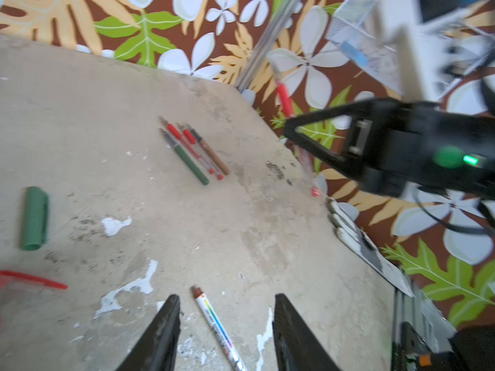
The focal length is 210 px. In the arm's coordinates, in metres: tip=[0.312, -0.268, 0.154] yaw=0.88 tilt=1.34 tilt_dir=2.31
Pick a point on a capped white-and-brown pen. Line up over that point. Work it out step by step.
Capped white-and-brown pen: pixel (217, 330)
Where the gripper would land: (139, 367)
Error right in the picture ≈ 0.069 m
Error up in the picture ≈ 0.033 m
Picture right, in the arm's axes = (cos(yaw), sin(yaw)) = (cos(0.88), sin(0.88)) = (0.637, 0.771)
Picture up, in the arm's axes = (-sin(yaw), cos(yaw)) = (-0.771, 0.637)
Move = error right * picture right + error up * picture up = 0.069 * (0.637, 0.771) + 0.033 * (-0.771, 0.637) = (0.019, 0.074) m
Target = tip + move = (0.312, -0.268) + (0.019, 0.074) = (0.331, -0.194) m
Distance to move = sqrt(0.019^2 + 0.074^2) = 0.076 m
Lined up to begin with (within 0.02 m)? 0.076 >= 0.02, so no
